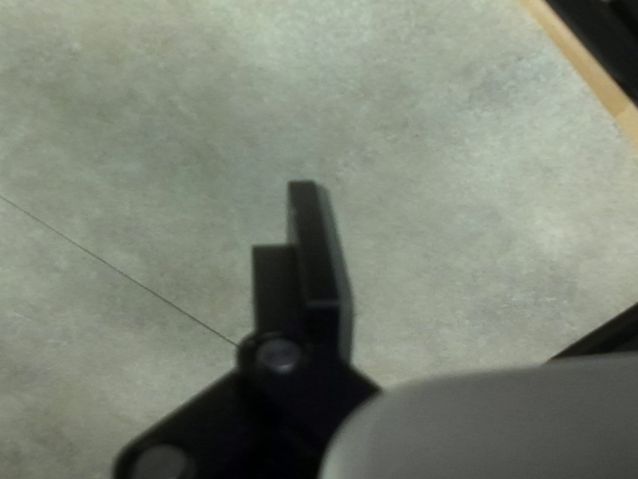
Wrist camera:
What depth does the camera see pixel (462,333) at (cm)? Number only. 31.4
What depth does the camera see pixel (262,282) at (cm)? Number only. 12.9
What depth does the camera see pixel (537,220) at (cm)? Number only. 28.2
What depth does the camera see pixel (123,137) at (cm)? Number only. 24.7
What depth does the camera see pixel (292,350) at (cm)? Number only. 10.8
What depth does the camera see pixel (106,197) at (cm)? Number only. 26.1
